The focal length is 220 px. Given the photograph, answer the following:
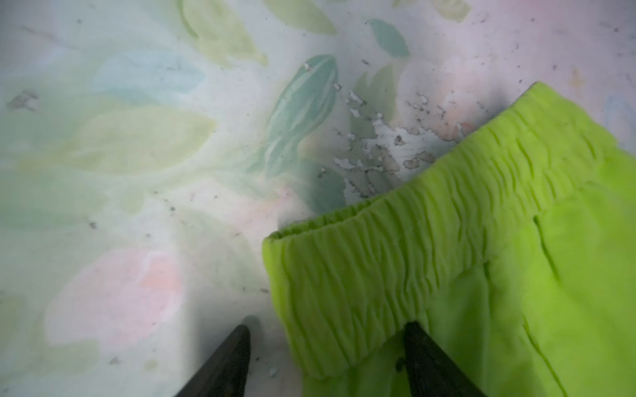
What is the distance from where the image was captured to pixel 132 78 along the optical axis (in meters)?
0.09

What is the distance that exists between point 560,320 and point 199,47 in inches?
9.36

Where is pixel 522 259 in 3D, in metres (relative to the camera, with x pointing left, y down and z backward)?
(-0.117, 0.029, -0.132)

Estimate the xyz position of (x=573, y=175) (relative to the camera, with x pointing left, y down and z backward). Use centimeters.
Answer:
(-14.4, -1.7, -13.0)

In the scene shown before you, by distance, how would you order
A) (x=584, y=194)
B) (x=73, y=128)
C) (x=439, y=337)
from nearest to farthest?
(x=73, y=128), (x=439, y=337), (x=584, y=194)

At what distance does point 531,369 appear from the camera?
12.5 centimetres

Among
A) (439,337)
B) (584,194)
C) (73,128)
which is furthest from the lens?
(584,194)

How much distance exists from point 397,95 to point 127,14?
0.398ft

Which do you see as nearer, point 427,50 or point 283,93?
point 283,93

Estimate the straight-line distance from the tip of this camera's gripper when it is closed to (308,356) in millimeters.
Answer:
10

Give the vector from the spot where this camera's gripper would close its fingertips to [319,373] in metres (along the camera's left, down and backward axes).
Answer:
(0.001, 0.016, -0.001)

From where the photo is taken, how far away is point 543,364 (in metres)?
0.13

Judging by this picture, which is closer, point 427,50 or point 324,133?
point 324,133

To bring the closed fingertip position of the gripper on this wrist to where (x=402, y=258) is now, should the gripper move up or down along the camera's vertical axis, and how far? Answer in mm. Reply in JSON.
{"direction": "up", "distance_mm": 28}

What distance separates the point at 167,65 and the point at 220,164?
0.04m

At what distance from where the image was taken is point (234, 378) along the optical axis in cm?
7.8

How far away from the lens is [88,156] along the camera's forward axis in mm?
81

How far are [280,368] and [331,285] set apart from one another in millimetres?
45

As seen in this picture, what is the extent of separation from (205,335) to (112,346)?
1.23 inches

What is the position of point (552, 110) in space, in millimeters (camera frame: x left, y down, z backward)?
(-136, -54, -133)

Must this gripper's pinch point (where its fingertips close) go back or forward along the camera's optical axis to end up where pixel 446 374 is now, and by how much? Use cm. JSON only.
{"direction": "back", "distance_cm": 2.8}

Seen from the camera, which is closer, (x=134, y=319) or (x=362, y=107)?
(x=134, y=319)

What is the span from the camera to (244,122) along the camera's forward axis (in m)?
0.10

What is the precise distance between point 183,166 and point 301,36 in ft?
0.26

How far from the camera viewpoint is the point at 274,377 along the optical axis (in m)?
0.10

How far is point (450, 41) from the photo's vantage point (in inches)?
5.37

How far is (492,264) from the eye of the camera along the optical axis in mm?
125
